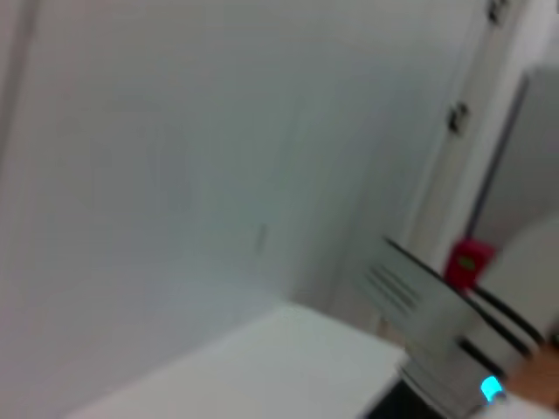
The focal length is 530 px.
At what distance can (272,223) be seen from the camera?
27.61 inches

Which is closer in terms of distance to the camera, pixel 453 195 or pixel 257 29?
pixel 257 29

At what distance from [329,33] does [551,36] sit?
48.15 inches

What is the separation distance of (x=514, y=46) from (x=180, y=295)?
1184 millimetres

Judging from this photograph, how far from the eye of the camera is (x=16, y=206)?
1.206 feet

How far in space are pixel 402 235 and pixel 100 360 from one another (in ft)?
3.120

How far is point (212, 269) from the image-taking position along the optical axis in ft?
2.008

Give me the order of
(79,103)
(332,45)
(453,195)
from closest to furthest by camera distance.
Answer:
(79,103), (332,45), (453,195)

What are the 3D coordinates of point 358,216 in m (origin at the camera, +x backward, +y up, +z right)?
(-0.987, -0.009, 0.157)

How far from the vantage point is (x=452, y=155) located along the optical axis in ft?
4.635

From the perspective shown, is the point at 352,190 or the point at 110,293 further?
the point at 352,190

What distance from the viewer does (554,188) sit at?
1.608 meters

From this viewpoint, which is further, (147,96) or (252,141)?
(252,141)

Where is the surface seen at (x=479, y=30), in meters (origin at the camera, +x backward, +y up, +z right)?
(-1.219, 0.412, 0.467)

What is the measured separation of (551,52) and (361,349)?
1277 mm

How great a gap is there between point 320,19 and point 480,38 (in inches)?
30.17

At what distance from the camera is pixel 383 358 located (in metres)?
0.745

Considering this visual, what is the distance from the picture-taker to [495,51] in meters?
1.367

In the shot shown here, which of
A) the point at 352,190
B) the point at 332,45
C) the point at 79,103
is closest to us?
the point at 79,103

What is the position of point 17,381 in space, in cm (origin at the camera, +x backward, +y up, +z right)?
(-41.4, -13.2, -19.8)

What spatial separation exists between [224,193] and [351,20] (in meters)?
0.305

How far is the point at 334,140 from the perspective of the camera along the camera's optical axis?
2.568 ft

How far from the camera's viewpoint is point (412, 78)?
98.0 centimetres
